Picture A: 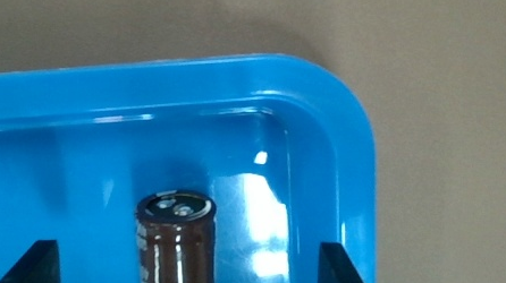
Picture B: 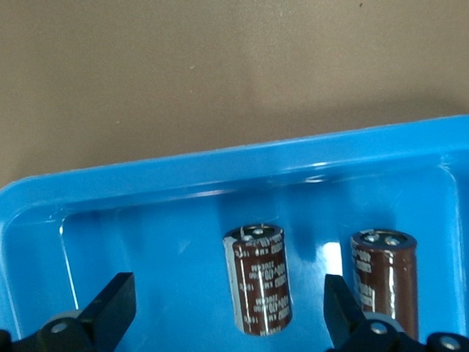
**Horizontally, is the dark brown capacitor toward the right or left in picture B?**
right

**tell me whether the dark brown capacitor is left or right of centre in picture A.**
left

